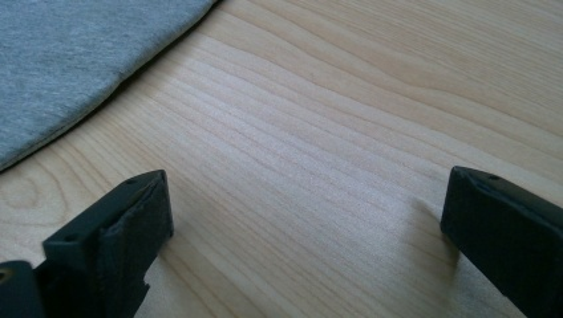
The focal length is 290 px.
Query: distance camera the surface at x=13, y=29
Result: 13.9 cm
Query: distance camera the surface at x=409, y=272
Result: 9.1 cm
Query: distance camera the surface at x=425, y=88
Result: 12.4 cm
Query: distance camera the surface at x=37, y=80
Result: 12.4 cm
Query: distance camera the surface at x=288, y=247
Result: 9.5 cm
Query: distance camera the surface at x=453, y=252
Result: 9.4 cm
